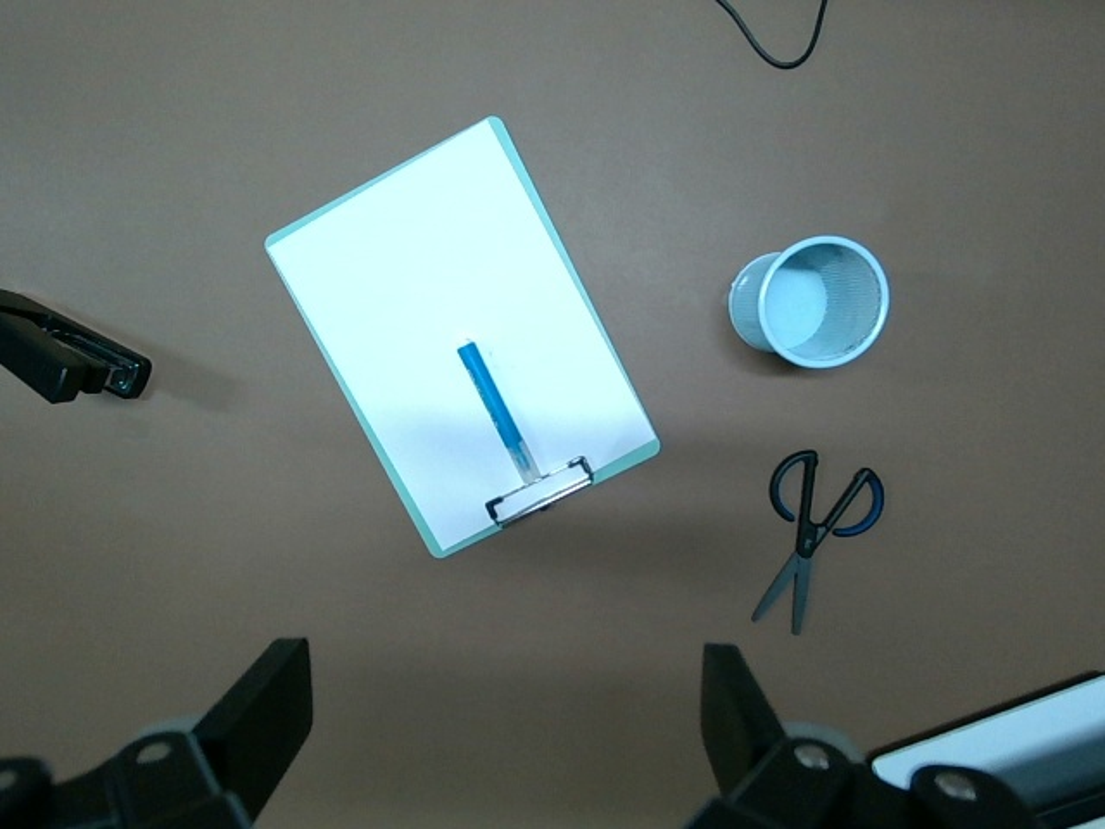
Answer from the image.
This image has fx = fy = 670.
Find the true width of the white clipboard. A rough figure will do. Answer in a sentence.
The real width of the white clipboard is roughly 22 centimetres.

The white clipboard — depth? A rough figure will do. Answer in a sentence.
The white clipboard appears at a camera distance of 55 centimetres.

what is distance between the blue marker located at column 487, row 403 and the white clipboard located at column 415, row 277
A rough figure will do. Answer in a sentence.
The blue marker and the white clipboard are 12 centimetres apart.

